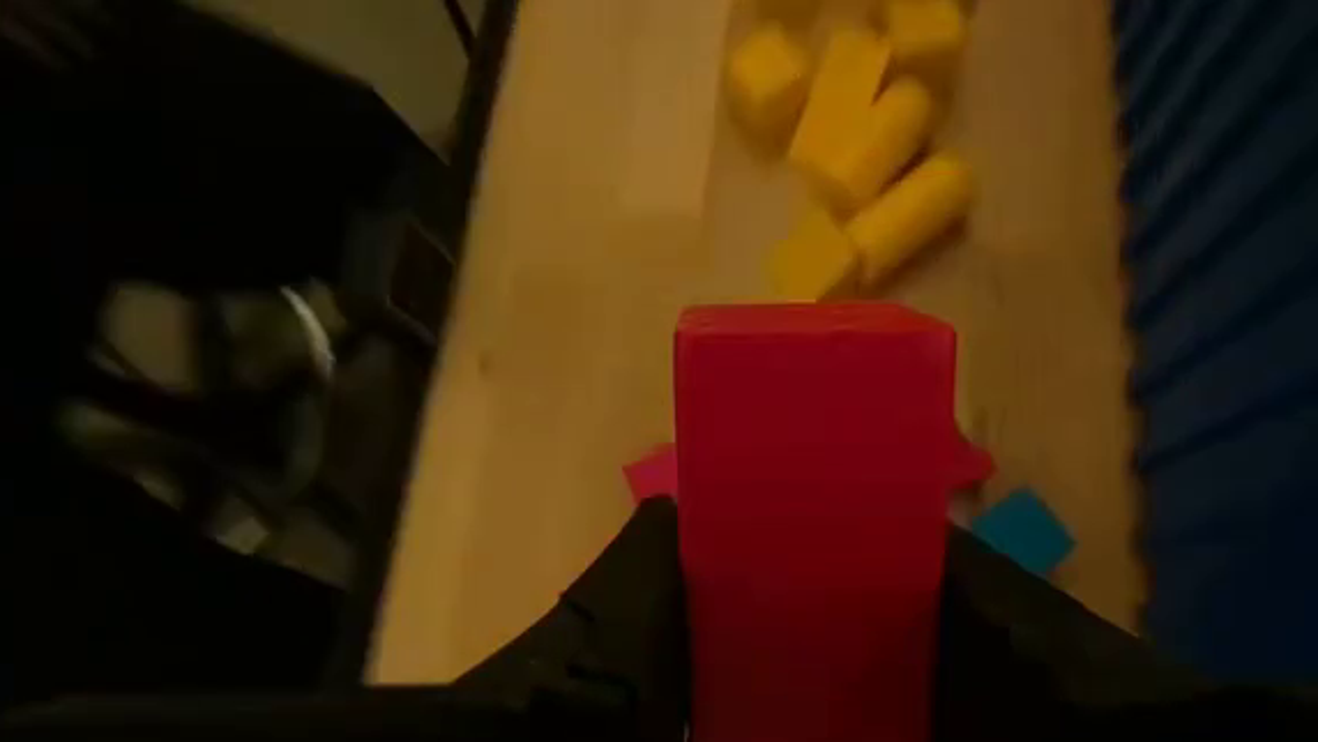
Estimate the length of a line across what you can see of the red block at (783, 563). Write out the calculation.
True size ≈ 2.8 cm
Endpoints: (682, 566), (940, 560)
Size in pixels = √((940 − 682)² + (566 − 560)²) = 258 px
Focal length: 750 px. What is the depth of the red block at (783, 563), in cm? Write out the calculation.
Depth = focal length × true size ÷ size in pixels = 750 × 2.8 ÷ 258 = 8.1 cm
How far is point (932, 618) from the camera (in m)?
0.08
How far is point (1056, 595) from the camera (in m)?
0.08
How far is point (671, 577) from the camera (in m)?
0.08
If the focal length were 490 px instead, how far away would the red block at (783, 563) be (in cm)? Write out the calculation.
Depth = focal length × true size ÷ size in pixels = 490 × 2.8 ÷ 258 = 5.3 cm
